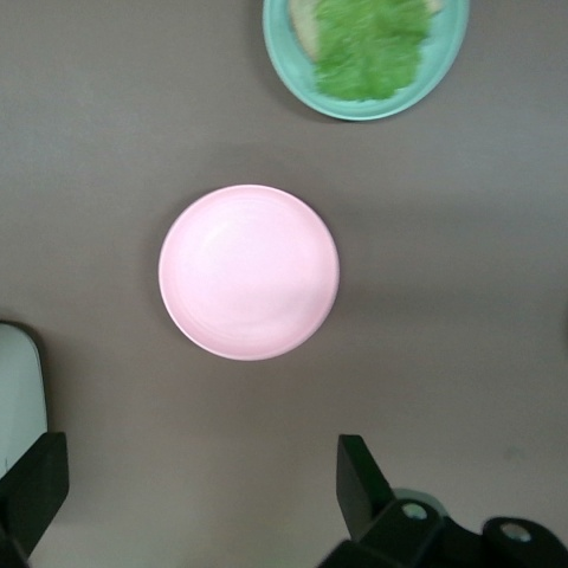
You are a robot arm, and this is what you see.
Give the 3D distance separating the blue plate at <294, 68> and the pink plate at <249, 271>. I'd say 22.2 cm.
